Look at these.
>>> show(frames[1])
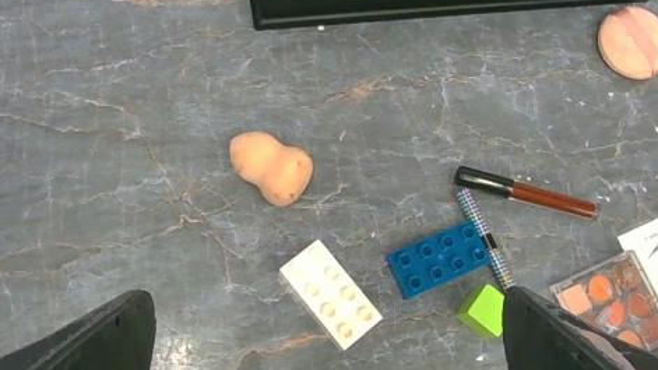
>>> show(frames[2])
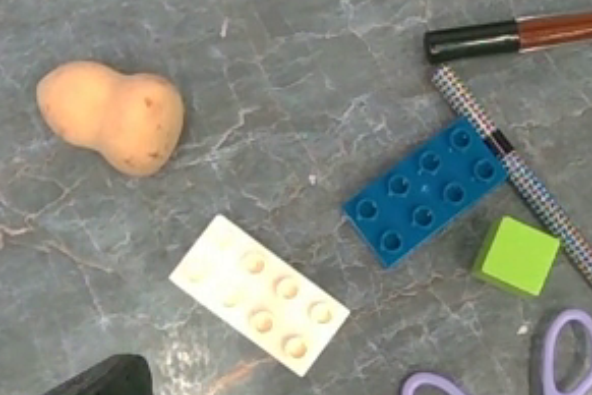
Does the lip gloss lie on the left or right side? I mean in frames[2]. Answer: right
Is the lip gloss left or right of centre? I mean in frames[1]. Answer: right
